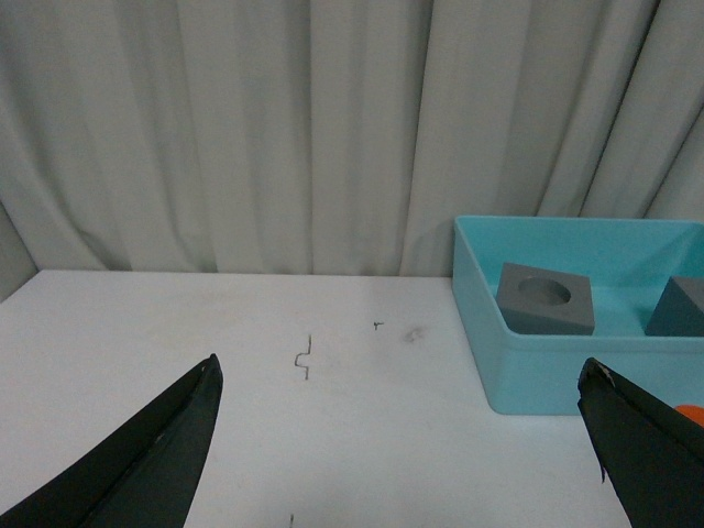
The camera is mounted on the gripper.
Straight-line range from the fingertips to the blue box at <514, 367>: 30 centimetres.
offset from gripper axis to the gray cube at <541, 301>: Right: 18 centimetres and down: 18 centimetres.
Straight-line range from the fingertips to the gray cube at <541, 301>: 38 centimetres.
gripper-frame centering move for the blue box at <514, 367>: Right: 13 centimetres and down: 19 centimetres.
